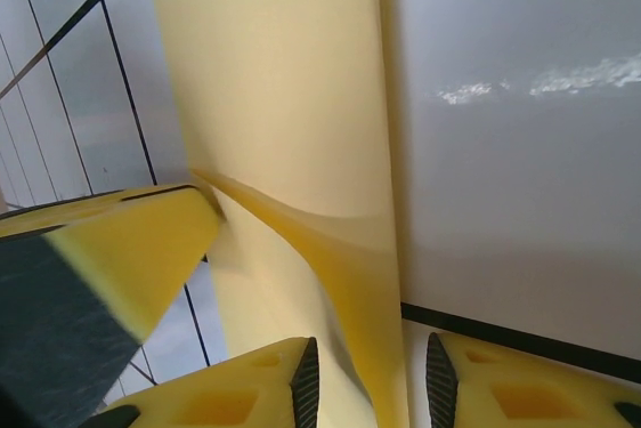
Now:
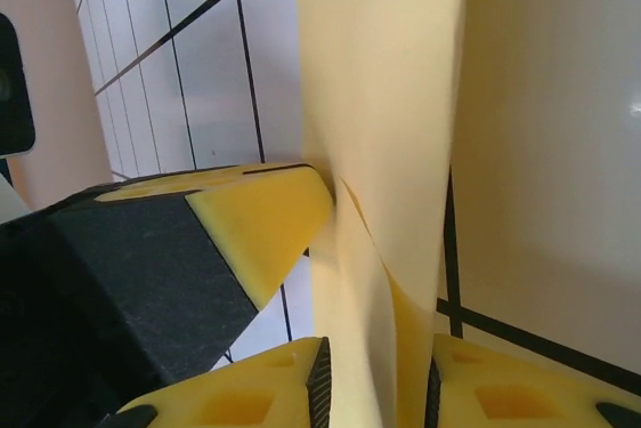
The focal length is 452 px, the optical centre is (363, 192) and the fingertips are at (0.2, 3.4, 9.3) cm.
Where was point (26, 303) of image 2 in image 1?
out of view
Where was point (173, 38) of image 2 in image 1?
[48, 54]
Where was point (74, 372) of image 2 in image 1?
out of view
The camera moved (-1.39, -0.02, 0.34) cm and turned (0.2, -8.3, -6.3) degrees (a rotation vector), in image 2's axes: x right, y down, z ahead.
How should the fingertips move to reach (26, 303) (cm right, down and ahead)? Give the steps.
Same point in image 1: out of view, so can't triangulate
Depth ≈ 10.9 cm
Right of the camera = (x − centre x) × depth / focal length = (26 − 363) × 10.9 / 452 = -8.1 cm
Down from the camera = (y − centre y) × depth / focal length = (303 − 192) × 10.9 / 452 = 2.7 cm
Offset = (right, down, depth) − fingertips = (-8.1, 2.7, 10.9) − (0.2, 3.4, 9.3) = (-8.3, -0.7, 1.6) cm
Would closing now pinch that exact spot? no
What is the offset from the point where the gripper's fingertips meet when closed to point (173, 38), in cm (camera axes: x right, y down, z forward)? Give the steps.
Same point in image 1: (48, 54)
Lens distortion: small, but there's too little parallax to triangulate reliably
Depth ≈ 24.5 cm
Right of the camera = (x − centre x) × depth / focal length = (173 − 363) × 24.5 / 452 = -10.3 cm
Down from the camera = (y − centre y) × depth / focal length = (38 − 192) × 24.5 / 452 = -8.3 cm
Offset = (right, down, depth) − fingertips = (-10.3, -8.3, 24.5) − (0.2, 3.4, 9.3) = (-10.5, -11.7, 15.2) cm
Would closing now pinch that exact spot? no
